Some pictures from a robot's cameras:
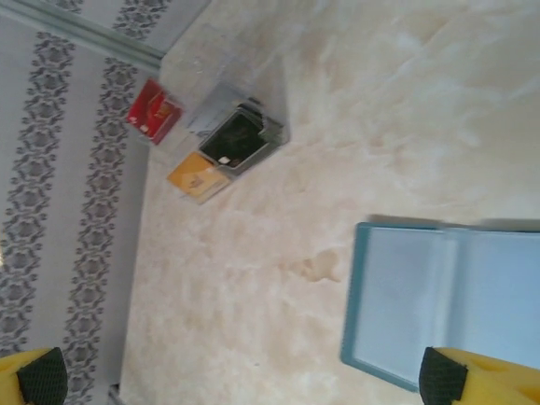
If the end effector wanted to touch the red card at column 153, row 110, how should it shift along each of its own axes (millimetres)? To get to the red card at column 153, row 110: 109 millimetres left, 6 millimetres up and 405 millimetres forward.
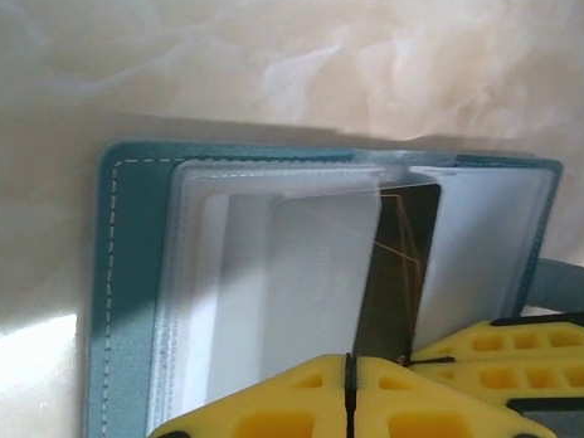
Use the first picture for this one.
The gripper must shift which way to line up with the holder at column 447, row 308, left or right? Should be right.
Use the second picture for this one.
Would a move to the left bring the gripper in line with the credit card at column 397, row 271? no
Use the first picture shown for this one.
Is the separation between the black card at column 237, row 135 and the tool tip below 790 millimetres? yes
